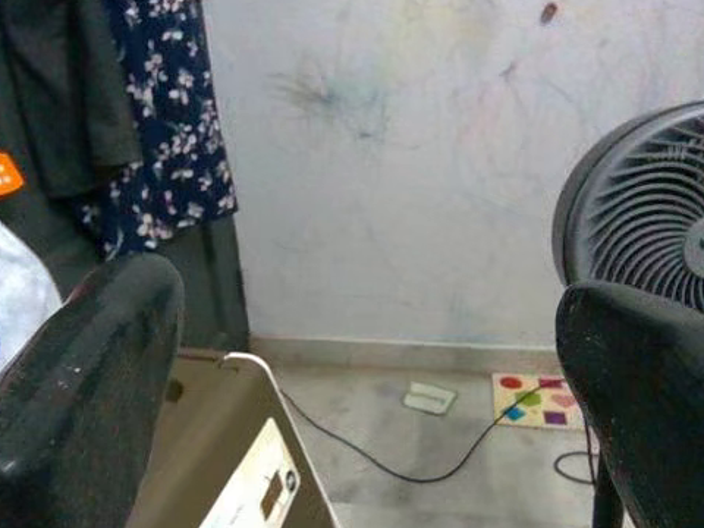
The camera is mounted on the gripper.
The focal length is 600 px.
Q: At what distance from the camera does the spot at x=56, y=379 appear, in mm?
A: Approximately 62 millimeters.
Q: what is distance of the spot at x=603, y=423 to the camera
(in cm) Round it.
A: Approximately 9 centimeters.
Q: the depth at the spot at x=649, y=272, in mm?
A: Approximately 581 millimeters.
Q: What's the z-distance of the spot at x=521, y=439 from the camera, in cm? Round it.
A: Approximately 128 centimeters.
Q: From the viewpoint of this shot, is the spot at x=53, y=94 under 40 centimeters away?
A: No.
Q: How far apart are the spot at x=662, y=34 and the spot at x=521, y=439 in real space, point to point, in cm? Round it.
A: Approximately 86 centimeters.
